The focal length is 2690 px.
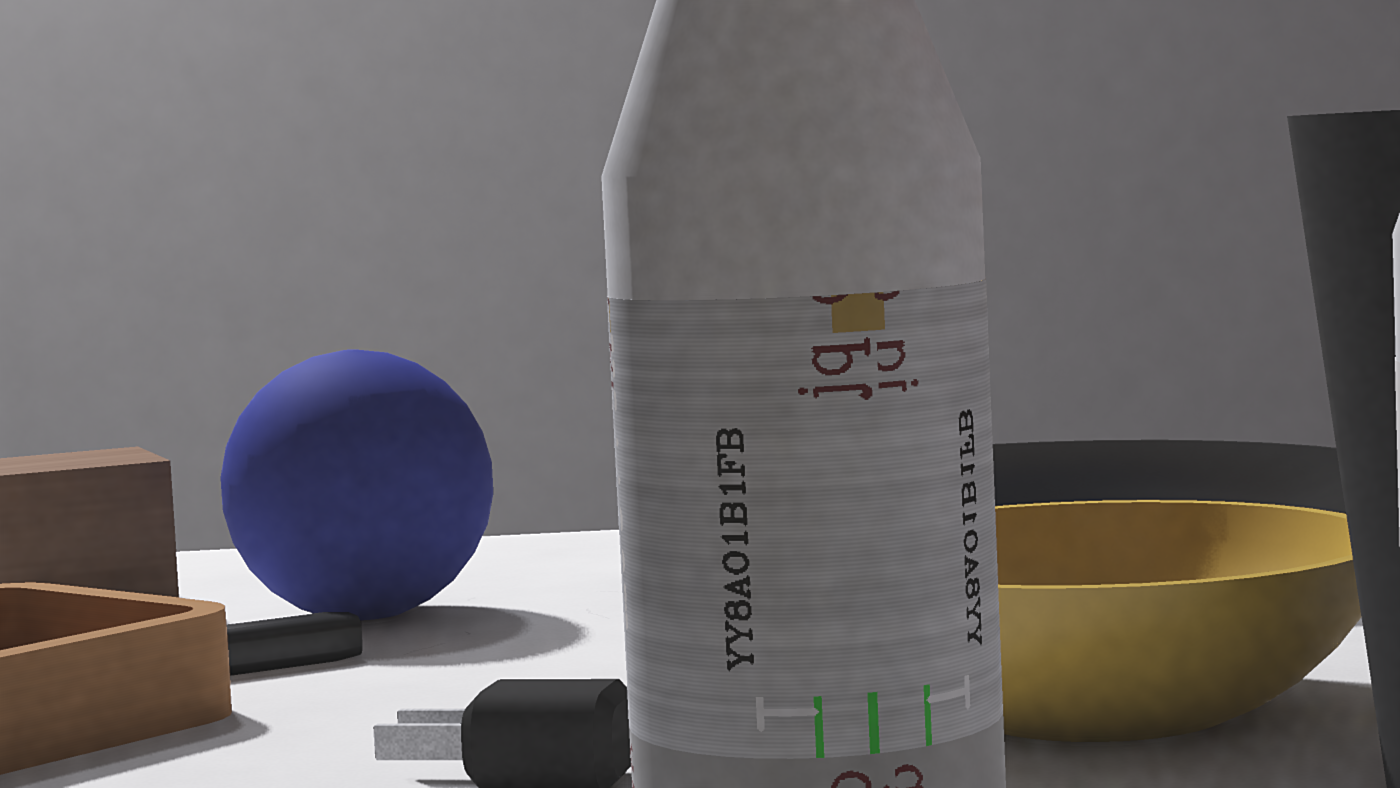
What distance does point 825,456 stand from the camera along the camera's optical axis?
1.069 feet

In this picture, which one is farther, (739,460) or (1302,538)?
(1302,538)

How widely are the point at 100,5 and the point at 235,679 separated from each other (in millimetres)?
2856

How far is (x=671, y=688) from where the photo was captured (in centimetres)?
33.7

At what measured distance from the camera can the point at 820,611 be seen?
327mm

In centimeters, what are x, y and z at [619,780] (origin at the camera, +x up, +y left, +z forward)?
(-6.9, 1.4, 48.0)

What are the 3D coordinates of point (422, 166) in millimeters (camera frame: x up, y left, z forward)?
(290, 353, 3421)

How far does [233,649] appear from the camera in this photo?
0.596 metres

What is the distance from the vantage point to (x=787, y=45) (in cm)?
32.7

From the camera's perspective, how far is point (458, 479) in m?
0.643

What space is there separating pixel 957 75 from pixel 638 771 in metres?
3.264

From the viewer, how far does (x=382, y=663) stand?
1.985ft

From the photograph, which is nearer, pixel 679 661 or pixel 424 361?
pixel 679 661

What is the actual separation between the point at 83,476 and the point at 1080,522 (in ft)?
0.869

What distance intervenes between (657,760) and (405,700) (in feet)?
0.751

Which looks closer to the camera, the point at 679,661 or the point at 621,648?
the point at 679,661

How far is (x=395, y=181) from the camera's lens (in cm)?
341.6
